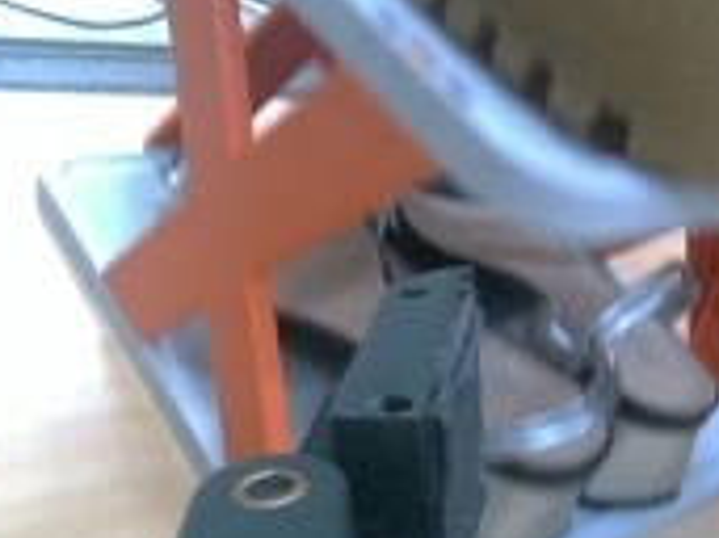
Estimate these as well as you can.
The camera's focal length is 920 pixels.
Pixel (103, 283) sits 36.0 cm from the camera.
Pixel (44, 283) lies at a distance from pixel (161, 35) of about 163.7 cm.
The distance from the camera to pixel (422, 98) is 18.4 cm.
